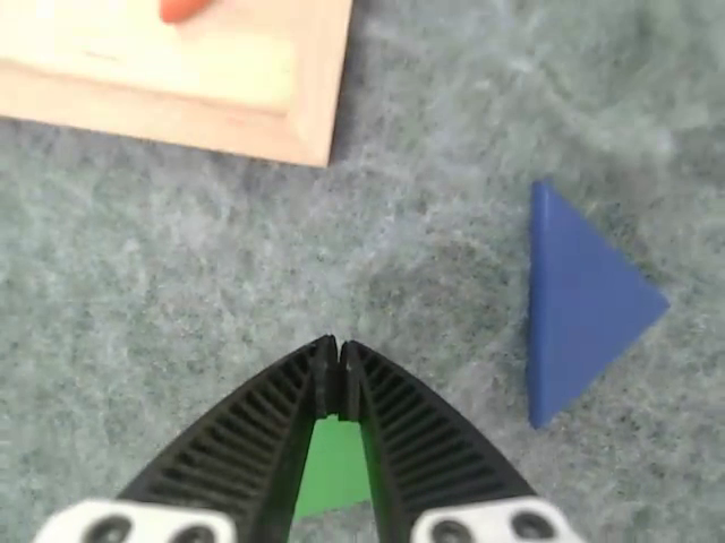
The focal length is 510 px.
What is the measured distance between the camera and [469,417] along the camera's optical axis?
0.148 m

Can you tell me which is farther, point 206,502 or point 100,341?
point 100,341

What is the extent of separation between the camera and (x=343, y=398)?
119 millimetres

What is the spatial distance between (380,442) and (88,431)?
0.094 meters

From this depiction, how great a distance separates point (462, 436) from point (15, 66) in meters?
0.126

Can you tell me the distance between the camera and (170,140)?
116 mm

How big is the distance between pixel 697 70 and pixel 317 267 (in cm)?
10.9

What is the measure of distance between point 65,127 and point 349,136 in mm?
67

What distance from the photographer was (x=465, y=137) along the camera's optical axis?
12.9cm

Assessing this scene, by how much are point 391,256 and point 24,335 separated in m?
0.098

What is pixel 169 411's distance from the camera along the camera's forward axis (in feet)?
0.464

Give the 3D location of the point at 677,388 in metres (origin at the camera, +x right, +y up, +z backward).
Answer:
(0.090, -0.035, -0.152)

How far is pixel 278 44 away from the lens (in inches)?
4.65

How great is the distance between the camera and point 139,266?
0.131 metres

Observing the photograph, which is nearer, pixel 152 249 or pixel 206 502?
pixel 206 502

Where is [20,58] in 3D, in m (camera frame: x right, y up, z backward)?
(-0.080, 0.048, -0.114)

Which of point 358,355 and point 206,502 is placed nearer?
point 206,502

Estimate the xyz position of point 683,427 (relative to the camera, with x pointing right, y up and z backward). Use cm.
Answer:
(9.4, -4.7, -15.5)

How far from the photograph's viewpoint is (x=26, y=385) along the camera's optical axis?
0.137 meters

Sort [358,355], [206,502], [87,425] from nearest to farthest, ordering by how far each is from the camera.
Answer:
[206,502] → [358,355] → [87,425]

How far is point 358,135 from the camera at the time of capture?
126 millimetres

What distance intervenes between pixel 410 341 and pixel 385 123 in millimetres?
58

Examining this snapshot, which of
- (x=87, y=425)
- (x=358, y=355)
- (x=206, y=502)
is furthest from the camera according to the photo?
(x=87, y=425)
